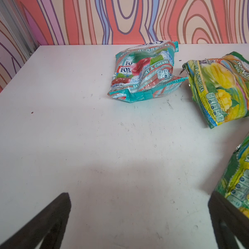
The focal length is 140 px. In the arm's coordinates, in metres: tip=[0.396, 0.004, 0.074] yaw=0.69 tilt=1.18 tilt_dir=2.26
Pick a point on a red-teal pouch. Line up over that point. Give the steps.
Red-teal pouch: pixel (145, 73)
Where the gripper would land: (135, 219)
Error right in the image ≈ 0.017 m
Error up in the image ≈ 0.176 m
Image right, in the arm's axes = (cos(yaw), sin(yaw)) = (cos(0.69), sin(0.69)) = (0.771, 0.637)
Image up, in the arm's axes = (-sin(yaw), cos(yaw)) = (-0.637, 0.771)
Move = error right × image right + error up × image up = 0.017 × (0.771, 0.637) + 0.176 × (-0.637, 0.771) = (-0.099, 0.147) m
Target = tip + move = (0.396, 0.004) + (-0.099, 0.147) = (0.297, 0.151) m
Length of the move = √((-0.099)² + 0.147²) = 0.177 m
Already lined up (within 0.02 m)? 0.177 ≥ 0.02, so no
